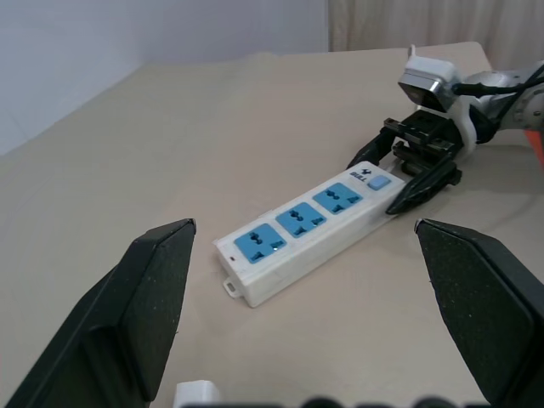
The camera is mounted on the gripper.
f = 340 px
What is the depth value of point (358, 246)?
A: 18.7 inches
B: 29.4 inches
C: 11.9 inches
C
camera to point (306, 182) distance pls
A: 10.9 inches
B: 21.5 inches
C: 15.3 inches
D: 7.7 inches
C
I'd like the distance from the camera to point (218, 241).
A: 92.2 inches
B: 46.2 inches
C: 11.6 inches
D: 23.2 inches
C
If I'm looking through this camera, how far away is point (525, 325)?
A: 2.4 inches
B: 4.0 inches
A
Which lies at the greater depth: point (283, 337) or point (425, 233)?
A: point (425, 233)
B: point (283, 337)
B
